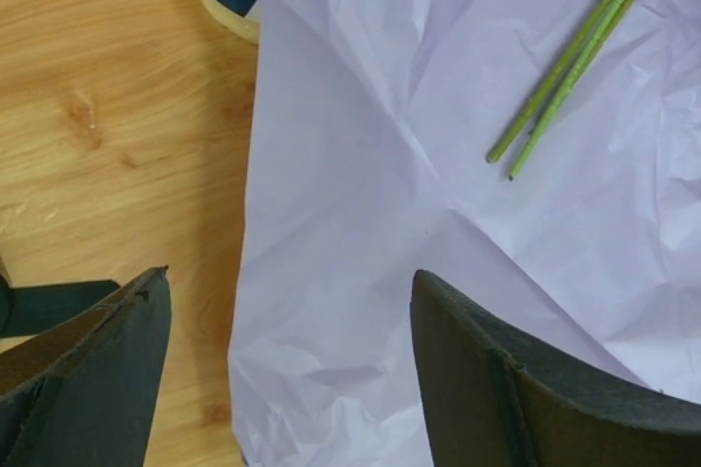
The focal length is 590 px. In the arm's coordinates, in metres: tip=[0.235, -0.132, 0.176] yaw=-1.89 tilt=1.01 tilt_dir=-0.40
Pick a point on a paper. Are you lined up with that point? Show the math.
Paper: pixel (659, 253)
Where the gripper would land if lowered vertically: (254, 279)
Offset right in the picture: about 0.249 m
Offset up in the picture: about 0.018 m
Picture right, in the arm's axes = (cos(yaw), sin(yaw)) = (cos(-1.89), sin(-1.89)) = (-0.314, -0.949)
Picture up, in the arm's axes = (-sin(yaw), cos(yaw)) = (0.949, -0.314)
Move = offset right * picture right + offset up * picture up = 0.249 * (-0.314, -0.949) + 0.018 * (0.949, -0.314) = (-0.061, -0.242) m
Goal = tip + move = (0.235, -0.132) + (-0.061, -0.242) = (0.174, -0.374) m
Distance to move = sqrt((-0.061)^2 + (-0.242)^2) = 0.250 m
Lined up (within 0.02 m)? 0.250 >= 0.02, so no
